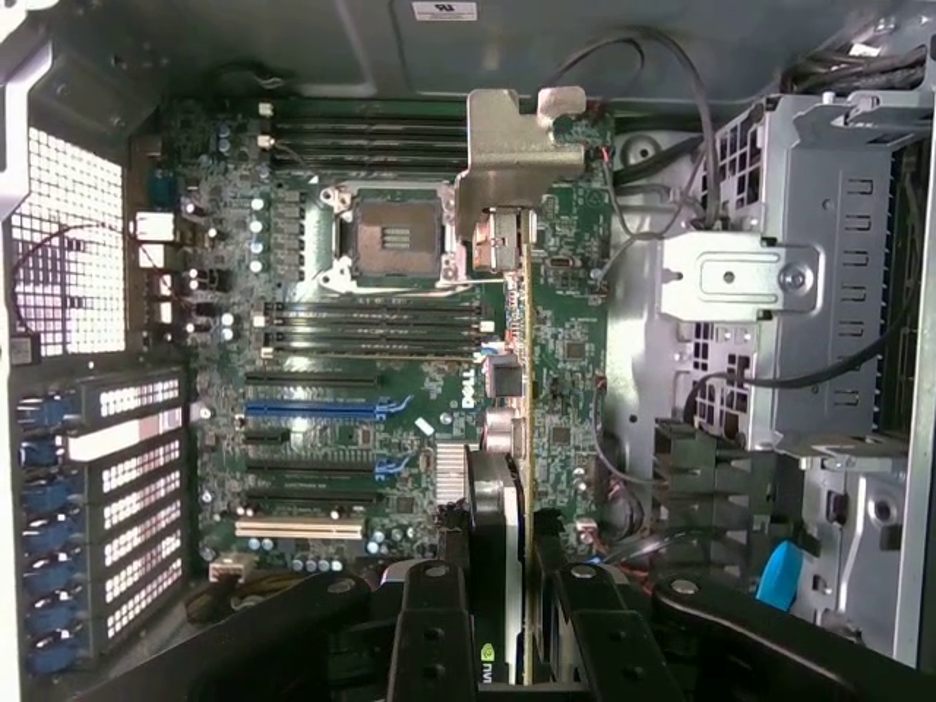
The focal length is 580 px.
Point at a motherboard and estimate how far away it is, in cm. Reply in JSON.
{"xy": [361, 351], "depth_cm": 39.0}
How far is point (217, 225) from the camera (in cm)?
38.6
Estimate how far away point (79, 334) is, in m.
0.312
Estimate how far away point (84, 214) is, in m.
0.312
